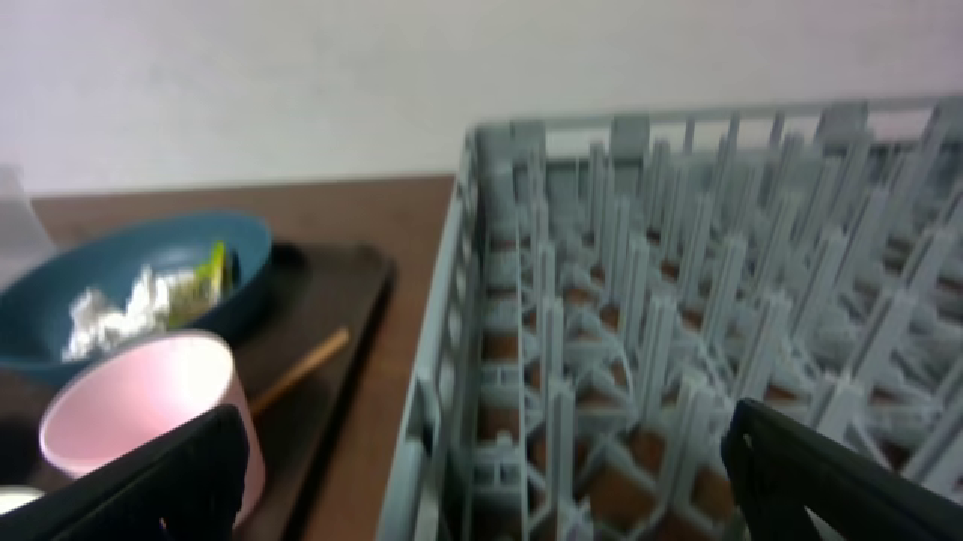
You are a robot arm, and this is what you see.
the brown tray at (328, 278) camera depth: 44 cm
the brown tray at (328, 278) left-right relation to gripper: Left
